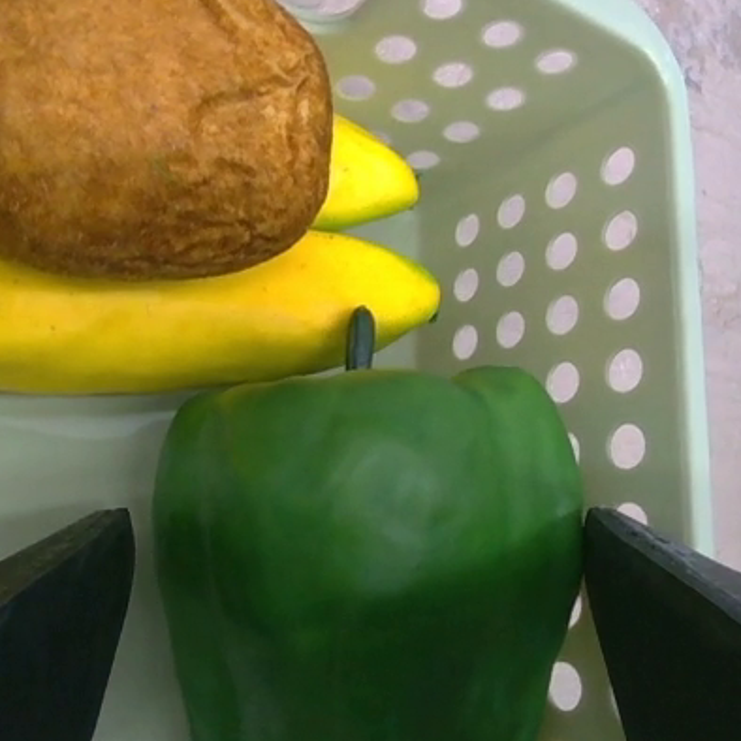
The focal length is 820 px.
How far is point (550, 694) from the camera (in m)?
0.158
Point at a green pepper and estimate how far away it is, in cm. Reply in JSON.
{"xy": [367, 489], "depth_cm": 11.7}
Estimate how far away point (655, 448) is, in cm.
15.3
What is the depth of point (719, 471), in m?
0.282
